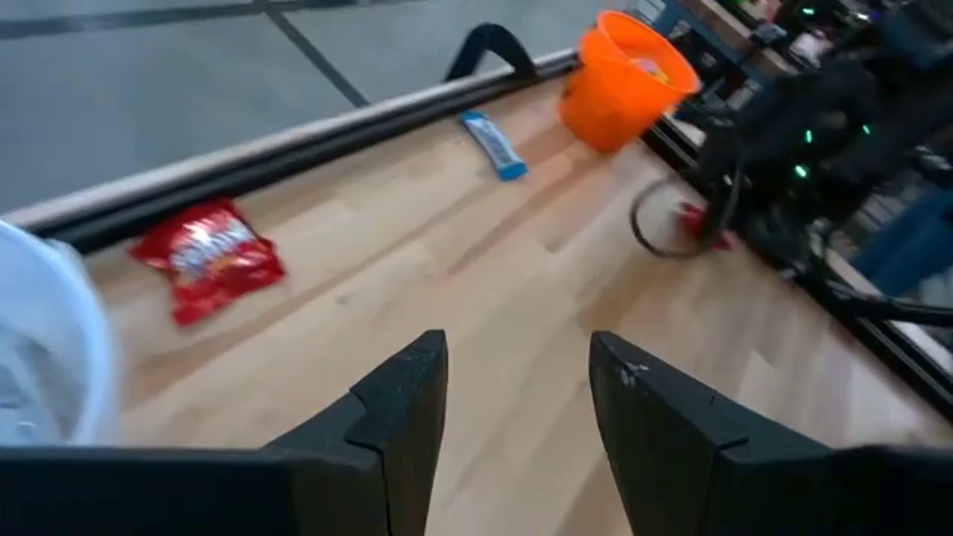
Query: Give the lateral move that would center the gripper on the white bucket at column 51, row 307. Give it in m.
Result: 0.175 meters left
Query: Say whether the arm needs to shift left or right to align with the red pack at column 219, row 262.
Result: Left
